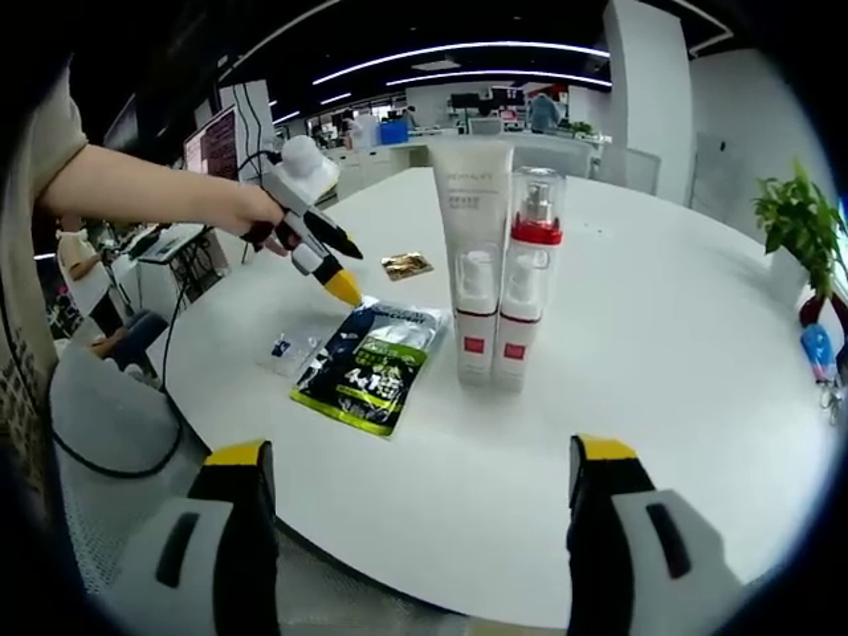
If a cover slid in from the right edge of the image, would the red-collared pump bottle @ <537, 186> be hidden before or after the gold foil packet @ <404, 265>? Before.
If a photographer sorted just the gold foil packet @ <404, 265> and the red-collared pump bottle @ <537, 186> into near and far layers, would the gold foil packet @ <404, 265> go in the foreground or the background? The background.
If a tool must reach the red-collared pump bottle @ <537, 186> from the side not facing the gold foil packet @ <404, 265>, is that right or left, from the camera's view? Right.
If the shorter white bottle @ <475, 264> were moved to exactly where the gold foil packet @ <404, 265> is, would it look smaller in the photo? Yes.
